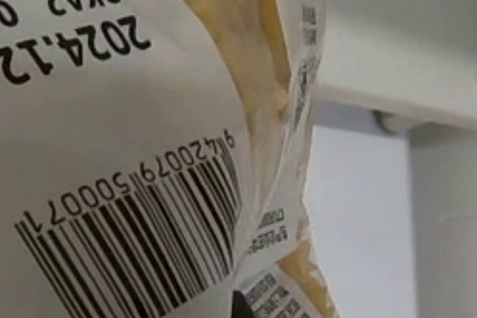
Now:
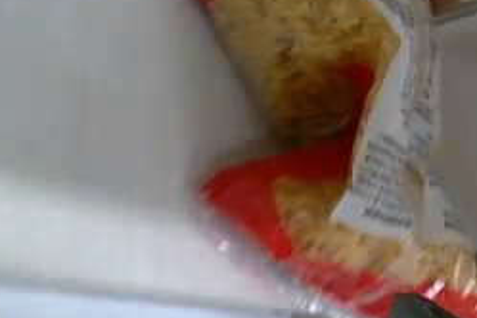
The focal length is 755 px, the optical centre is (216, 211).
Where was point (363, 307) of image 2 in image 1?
hidden
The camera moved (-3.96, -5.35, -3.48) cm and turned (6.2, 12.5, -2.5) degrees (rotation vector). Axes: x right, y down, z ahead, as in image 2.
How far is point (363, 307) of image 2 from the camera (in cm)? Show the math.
In image 1: hidden, so can't triangulate
Depth ≈ 34.5 cm
